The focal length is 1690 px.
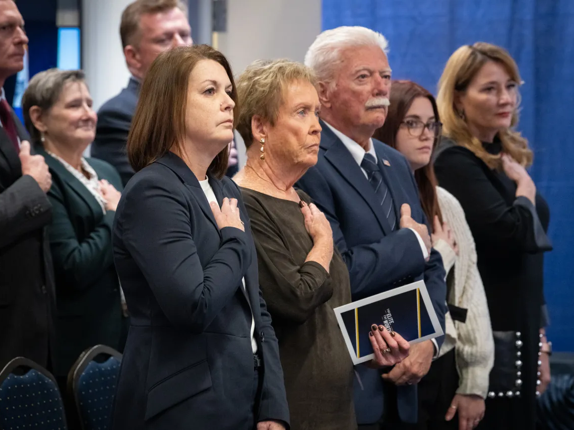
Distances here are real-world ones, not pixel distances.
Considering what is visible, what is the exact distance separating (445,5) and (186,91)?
6.24 meters

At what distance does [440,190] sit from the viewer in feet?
23.7

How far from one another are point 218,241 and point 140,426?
1.65ft

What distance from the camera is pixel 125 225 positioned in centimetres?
389

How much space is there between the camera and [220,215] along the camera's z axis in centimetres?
414

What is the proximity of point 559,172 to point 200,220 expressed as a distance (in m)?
6.57

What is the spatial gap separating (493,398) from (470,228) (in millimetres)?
736

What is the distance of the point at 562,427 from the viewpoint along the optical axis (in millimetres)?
9582

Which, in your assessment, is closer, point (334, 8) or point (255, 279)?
point (255, 279)

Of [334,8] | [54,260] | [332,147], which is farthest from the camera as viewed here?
[334,8]

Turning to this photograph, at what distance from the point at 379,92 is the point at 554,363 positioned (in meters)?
4.24

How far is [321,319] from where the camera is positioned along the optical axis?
4840 millimetres

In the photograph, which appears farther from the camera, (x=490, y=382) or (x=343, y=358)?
(x=490, y=382)

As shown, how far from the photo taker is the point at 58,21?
36.5 ft

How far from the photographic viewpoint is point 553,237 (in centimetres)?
1037

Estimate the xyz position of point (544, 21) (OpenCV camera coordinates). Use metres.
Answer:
(1.56, -1.17, 10.24)

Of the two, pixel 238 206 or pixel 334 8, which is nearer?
pixel 238 206

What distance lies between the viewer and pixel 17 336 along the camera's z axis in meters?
6.38

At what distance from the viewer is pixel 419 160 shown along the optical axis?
22.1ft

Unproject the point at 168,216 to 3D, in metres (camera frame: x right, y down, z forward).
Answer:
(-0.27, 0.00, 3.82)

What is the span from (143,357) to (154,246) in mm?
294

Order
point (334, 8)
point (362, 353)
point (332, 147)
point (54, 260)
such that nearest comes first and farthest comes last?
point (362, 353)
point (332, 147)
point (54, 260)
point (334, 8)

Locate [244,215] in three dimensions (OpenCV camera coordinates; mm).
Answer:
(-112, 2, 4422)
